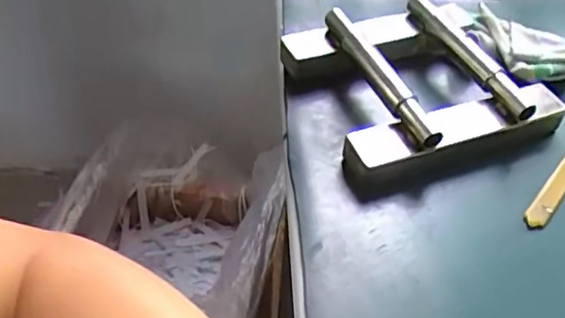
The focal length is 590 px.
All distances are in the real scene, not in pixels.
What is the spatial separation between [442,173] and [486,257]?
8.0cm

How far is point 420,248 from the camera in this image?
1.414 feet

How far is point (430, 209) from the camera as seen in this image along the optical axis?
1.523 feet

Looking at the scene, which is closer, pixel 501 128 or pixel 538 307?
pixel 538 307

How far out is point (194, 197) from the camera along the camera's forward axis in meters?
1.033

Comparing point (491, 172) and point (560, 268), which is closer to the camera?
point (560, 268)

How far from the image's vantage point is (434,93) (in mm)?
621

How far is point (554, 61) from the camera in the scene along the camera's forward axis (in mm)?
572

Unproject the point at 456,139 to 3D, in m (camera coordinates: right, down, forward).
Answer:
(0.143, -0.016, 0.485)

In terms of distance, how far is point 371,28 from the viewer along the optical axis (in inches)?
24.48

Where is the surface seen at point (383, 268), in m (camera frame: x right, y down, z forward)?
(0.071, 0.077, 0.416)

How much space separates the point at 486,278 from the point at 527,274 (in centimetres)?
3.1

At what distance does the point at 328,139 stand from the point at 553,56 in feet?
0.816

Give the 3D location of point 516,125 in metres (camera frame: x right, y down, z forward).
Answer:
(0.198, -0.029, 0.498)

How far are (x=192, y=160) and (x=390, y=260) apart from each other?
0.760 meters

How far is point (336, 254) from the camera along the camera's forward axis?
42.3cm

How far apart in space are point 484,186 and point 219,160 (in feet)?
2.420

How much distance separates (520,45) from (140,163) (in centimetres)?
63.3

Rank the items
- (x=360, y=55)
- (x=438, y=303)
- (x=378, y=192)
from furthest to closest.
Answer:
(x=360, y=55) → (x=378, y=192) → (x=438, y=303)

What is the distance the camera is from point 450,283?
1.350 ft

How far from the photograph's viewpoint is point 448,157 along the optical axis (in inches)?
18.92

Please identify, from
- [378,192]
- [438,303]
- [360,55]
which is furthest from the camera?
[360,55]

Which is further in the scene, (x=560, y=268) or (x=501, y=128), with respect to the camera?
(x=501, y=128)
